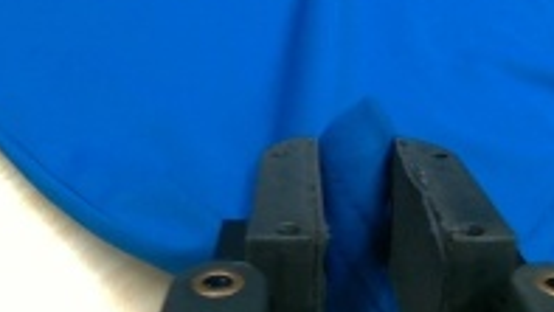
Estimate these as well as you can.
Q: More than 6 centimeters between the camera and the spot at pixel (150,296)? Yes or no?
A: Yes.
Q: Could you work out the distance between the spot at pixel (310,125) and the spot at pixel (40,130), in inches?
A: They're about 2.7 inches apart.
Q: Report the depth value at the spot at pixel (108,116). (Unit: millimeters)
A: Roughly 162 millimeters from the viewpoint.
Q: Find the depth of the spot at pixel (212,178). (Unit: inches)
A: Close to 5.8 inches.
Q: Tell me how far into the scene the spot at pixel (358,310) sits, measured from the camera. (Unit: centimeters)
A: It's roughly 11.5 centimeters from the lens.
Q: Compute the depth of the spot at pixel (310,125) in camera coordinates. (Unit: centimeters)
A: Its depth is about 16.1 centimeters.
